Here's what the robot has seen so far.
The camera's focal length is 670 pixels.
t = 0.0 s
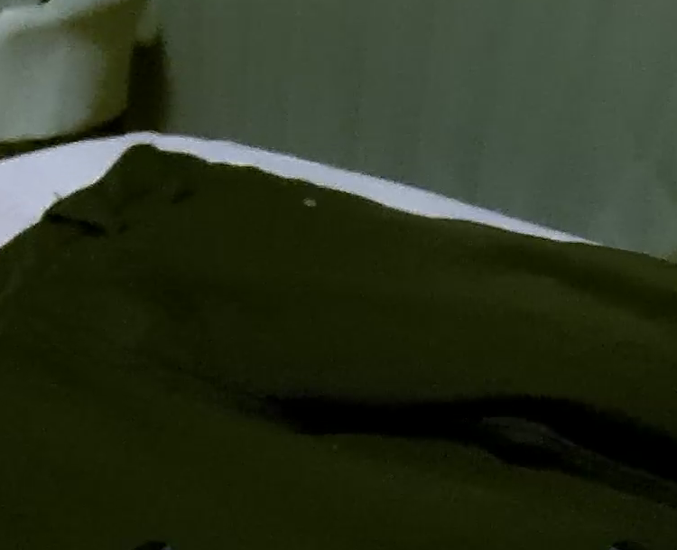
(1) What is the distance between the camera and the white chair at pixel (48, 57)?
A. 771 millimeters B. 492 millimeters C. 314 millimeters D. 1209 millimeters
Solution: D. 1209 millimeters
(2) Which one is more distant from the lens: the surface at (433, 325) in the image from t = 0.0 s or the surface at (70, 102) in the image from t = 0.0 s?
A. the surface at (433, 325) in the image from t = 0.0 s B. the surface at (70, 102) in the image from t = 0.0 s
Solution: B. the surface at (70, 102) in the image from t = 0.0 s
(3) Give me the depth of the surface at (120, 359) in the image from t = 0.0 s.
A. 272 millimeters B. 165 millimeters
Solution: A. 272 millimeters
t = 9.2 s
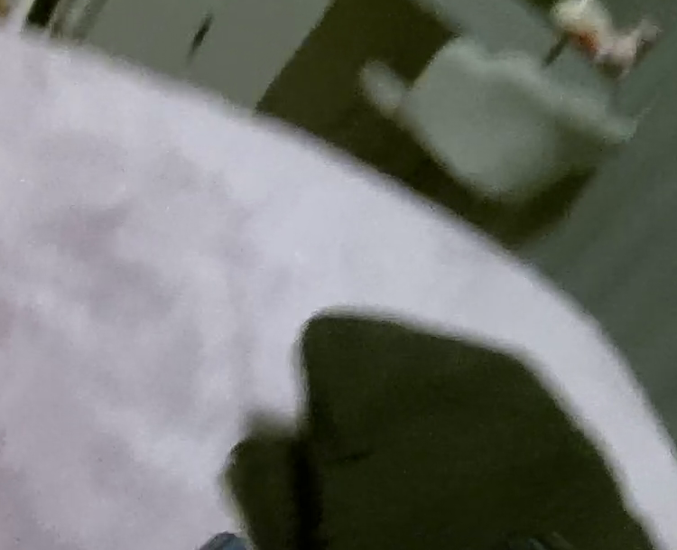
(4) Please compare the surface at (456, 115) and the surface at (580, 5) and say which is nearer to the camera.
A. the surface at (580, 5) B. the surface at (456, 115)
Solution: B. the surface at (456, 115)
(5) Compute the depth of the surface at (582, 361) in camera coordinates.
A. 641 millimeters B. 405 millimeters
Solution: A. 641 millimeters
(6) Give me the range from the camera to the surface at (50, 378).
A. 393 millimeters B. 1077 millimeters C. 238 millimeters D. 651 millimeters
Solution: C. 238 millimeters
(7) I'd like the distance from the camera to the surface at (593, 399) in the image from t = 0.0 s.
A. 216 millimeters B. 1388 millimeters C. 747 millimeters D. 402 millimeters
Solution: A. 216 millimeters
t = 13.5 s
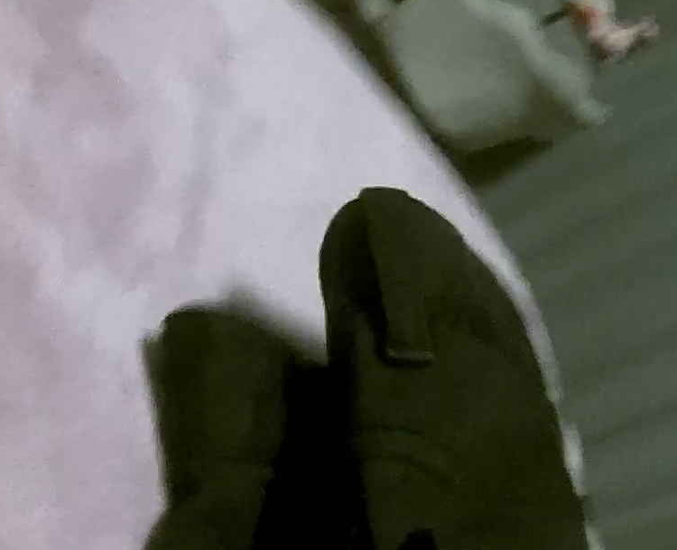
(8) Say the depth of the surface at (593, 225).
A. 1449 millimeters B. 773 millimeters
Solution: A. 1449 millimeters
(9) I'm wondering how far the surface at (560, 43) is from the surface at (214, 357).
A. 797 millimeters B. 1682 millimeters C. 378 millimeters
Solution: B. 1682 millimeters
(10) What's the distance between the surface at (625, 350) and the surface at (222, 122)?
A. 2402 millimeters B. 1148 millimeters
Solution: B. 1148 millimeters
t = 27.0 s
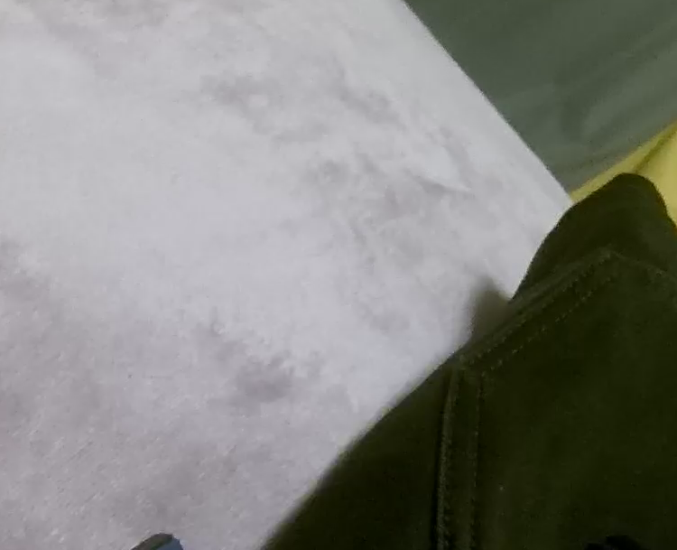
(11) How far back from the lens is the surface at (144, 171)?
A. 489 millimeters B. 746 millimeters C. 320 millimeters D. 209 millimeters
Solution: D. 209 millimeters
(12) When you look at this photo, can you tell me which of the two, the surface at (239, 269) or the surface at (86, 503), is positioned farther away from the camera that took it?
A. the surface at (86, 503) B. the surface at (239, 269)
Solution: B. the surface at (239, 269)
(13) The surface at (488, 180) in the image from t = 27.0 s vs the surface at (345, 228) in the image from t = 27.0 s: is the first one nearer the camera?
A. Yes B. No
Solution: B. No
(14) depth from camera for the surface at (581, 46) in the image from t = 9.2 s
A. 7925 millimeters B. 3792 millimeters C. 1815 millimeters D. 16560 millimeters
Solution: C. 1815 millimeters
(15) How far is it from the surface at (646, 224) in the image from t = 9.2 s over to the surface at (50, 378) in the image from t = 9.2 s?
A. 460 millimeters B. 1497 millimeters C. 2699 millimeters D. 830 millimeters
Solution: B. 1497 millimeters
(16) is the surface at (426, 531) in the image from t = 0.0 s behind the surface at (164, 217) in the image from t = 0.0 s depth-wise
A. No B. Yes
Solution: A. No
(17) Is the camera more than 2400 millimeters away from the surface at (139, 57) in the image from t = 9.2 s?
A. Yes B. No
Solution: B. No
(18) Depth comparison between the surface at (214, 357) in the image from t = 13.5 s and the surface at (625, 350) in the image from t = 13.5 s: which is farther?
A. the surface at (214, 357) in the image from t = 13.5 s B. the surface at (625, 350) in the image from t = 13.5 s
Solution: B. the surface at (625, 350) in the image from t = 13.5 s
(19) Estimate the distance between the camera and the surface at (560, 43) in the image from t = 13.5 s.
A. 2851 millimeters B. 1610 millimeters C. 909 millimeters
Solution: B. 1610 millimeters
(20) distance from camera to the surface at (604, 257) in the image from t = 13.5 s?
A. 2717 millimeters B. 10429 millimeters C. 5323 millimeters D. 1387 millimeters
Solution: D. 1387 millimeters
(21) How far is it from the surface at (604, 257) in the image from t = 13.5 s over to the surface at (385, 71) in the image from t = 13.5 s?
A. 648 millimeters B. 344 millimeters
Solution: A. 648 millimeters
